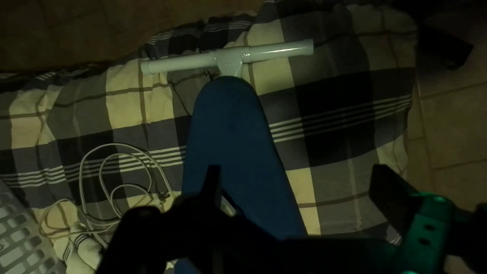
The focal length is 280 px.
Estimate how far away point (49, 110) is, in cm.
63.3
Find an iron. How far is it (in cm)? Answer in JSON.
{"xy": [228, 206], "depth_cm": 55.9}
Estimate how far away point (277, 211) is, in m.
0.562
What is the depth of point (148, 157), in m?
0.592
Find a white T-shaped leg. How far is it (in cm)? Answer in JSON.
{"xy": [228, 58], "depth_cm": 54.2}
